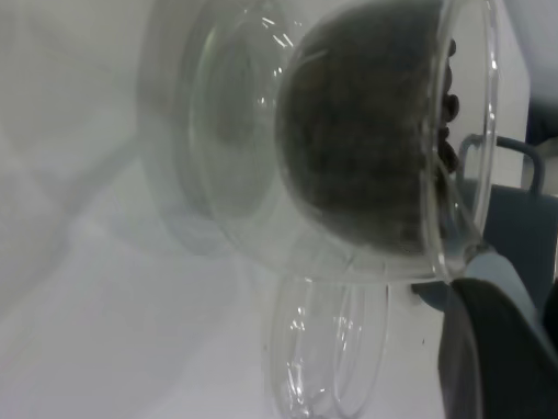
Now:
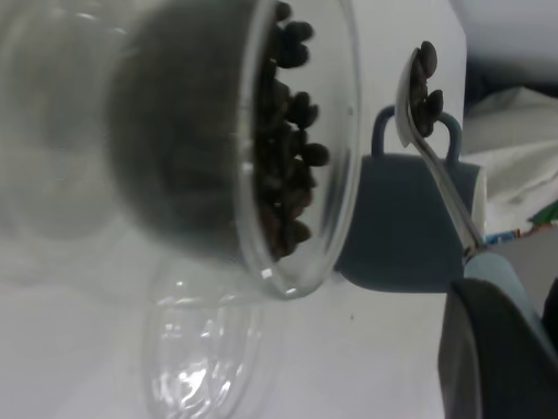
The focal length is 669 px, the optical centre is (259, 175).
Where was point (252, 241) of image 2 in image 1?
[428, 220]
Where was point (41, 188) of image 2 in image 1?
[207, 172]
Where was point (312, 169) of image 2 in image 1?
[451, 172]
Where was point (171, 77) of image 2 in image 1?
[362, 73]
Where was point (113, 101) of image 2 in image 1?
[300, 94]
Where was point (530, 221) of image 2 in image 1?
out of view
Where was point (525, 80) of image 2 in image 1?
out of view
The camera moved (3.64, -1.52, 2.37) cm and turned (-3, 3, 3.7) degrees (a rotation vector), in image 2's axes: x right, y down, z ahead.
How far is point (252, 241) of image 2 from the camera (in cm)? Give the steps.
Match in image 1: (428, 220)
Lens distortion: small
Without the rotation = (428, 220) rotated by (3, -3, -3.7) degrees = (392, 175)
Parallax in x = 392 - 252 = 140 px
Pixels from centre = 392 - 259 = 133 px
Depth = (focal length × move right - pixels from centre × move ahead) / parallax = (669 × 3.64 - 133 × 2.37) / 140 = (2435.16 - 315.21) / 140 = 2119.95 / 140 = 15.1 cm
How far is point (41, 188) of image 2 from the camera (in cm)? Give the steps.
Match in image 1: (207, 172)
Lens distortion: small
Without the rotation = (207, 172) rotated by (3, -3, -3.7) degrees = (170, 141)
Parallax in x = 170 - 41 = 129 px
Pixels from centre = 170 - 259 = -89 px
Depth = (focal length × move right - pixels from centre × move ahead) / parallax = (669 × 3.64 - (-89) × 2.37) / 129 = (2435.16 - (-210.93)) / 129 = 2646.09 / 129 = 20.5 cm
